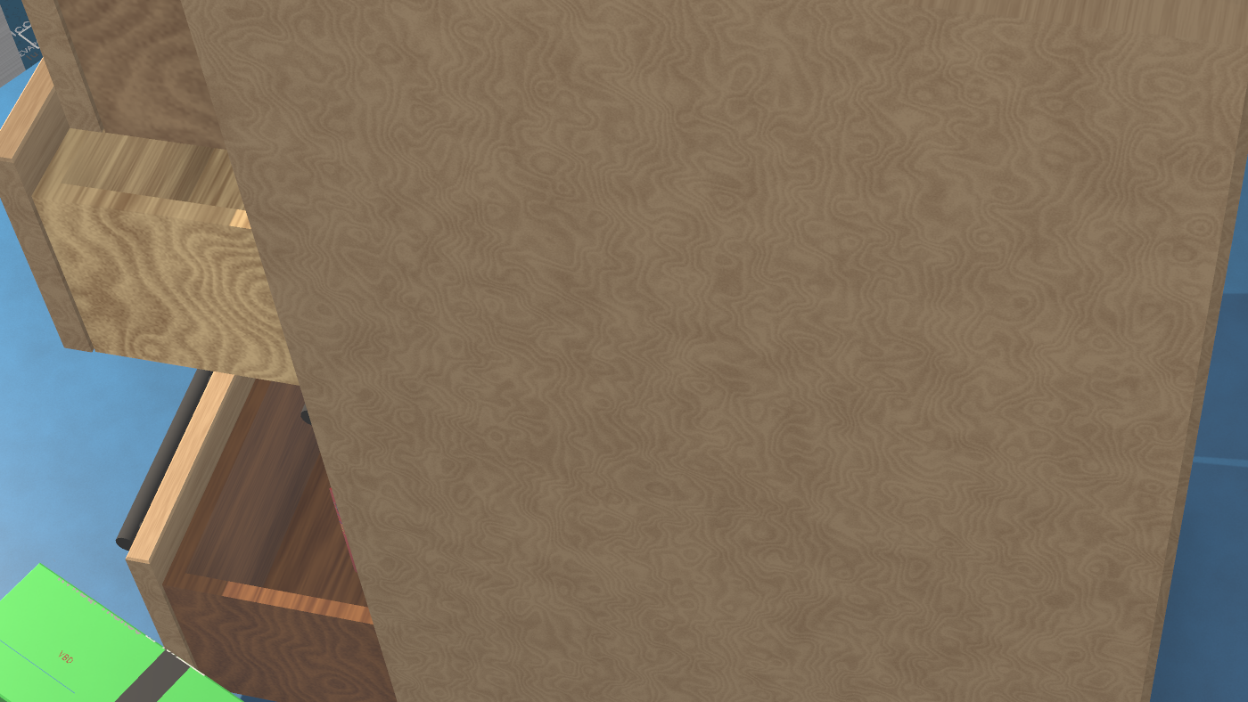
What's the depth of the surface at x=6, y=499 in this frame? (in m) Digits only.
=> 1.224
Find the depth of the surface at x=777, y=281. (in m) Digits only.
=> 0.726
Verify: the surface at x=335, y=591 has smaller depth from the camera than the surface at x=617, y=686. Return a boolean.
=> False
Report the depth value at the surface at x=154, y=478. (in m) Digits only.
=> 1.124
